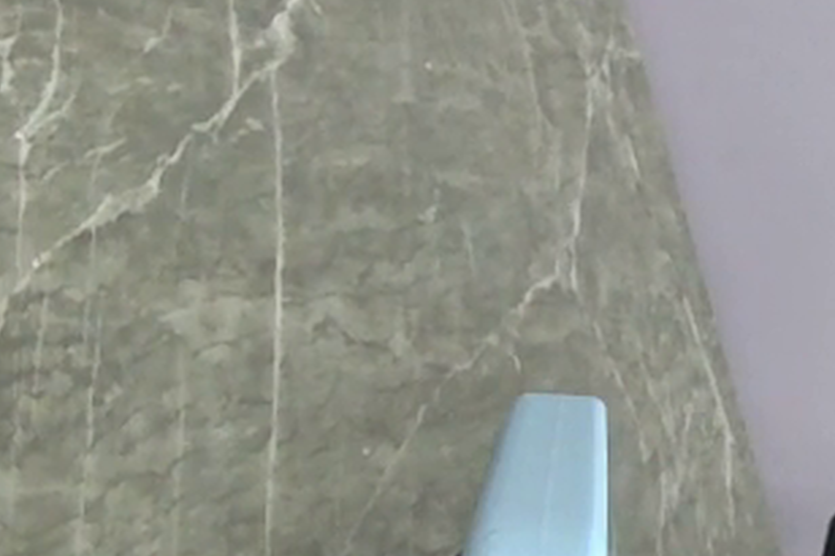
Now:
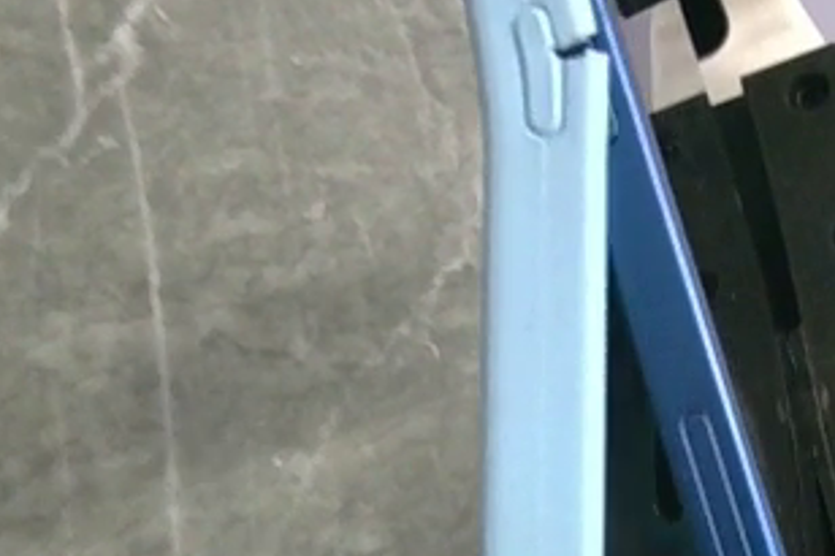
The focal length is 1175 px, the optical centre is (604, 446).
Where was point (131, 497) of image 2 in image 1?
[235, 466]
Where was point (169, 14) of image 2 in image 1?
[322, 8]
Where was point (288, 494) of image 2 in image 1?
[372, 483]
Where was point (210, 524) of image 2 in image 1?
[300, 502]
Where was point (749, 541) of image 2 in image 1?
moved
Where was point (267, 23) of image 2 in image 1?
[407, 27]
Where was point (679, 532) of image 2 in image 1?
moved
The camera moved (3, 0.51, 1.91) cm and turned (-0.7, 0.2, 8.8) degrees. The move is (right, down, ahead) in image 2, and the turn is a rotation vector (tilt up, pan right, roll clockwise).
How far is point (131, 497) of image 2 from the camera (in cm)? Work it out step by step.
In image 1: (235, 466)
Lens distortion: small
Without the rotation = (235, 466) rotated by (0.7, -0.2, -8.8) degrees = (237, 508)
Shift in x = 237 - 131 = 106 px
Pixels from centre = 237 - 604 = -367 px
Depth = (focal length * move right - pixels from centre * move ahead) / shift = (1175 * 3 - (-367) * 1.91) / 106 = (3525 - (-700.97)) / 106 = 4225.97 / 106 = 39.9 cm
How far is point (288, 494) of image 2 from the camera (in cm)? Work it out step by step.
In image 1: (372, 483)
Lens distortion: small
Without the rotation = (372, 483) rotated by (0.7, -0.2, -8.8) degrees = (375, 504)
Shift in x = 375 - 288 = 87 px
Pixels from centre = 375 - 604 = -229 px
Depth = (focal length * move right - pixels from centre * move ahead) / shift = (1175 * 3 - (-229) * 1.91) / 87 = (3525 - (-437.39)) / 87 = 3962.39 / 87 = 45.5 cm
